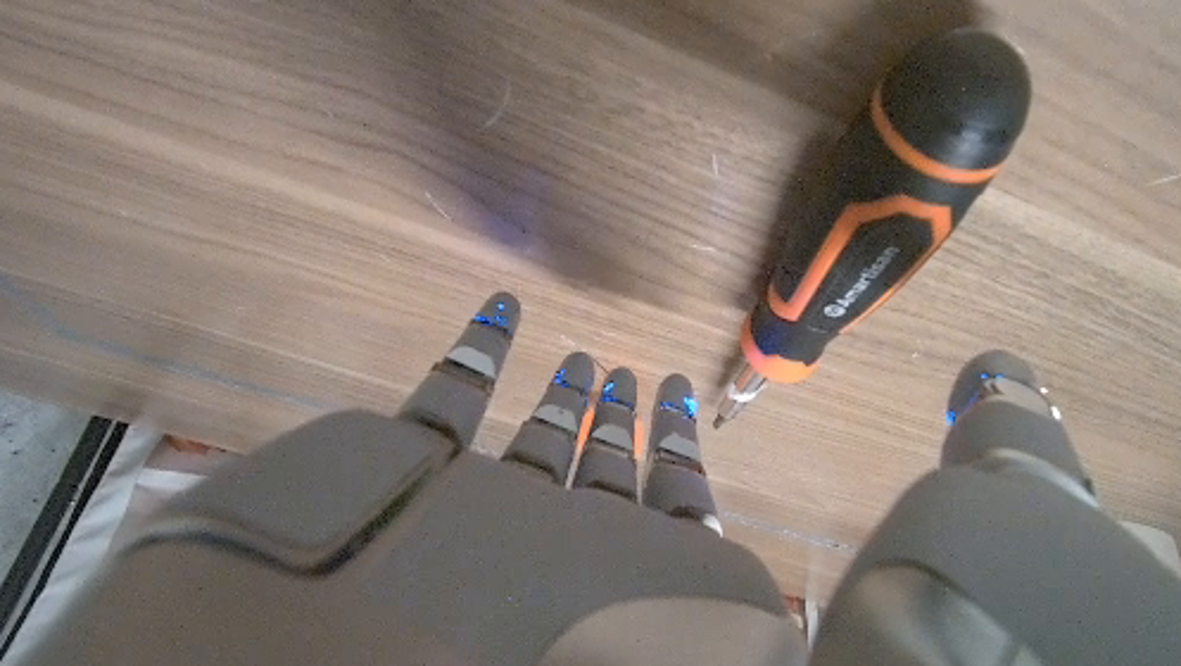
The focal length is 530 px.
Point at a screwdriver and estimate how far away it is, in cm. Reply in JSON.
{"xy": [925, 146], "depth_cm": 11.5}
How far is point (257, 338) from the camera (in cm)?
33.8
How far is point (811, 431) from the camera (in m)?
0.306
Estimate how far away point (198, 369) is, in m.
0.409
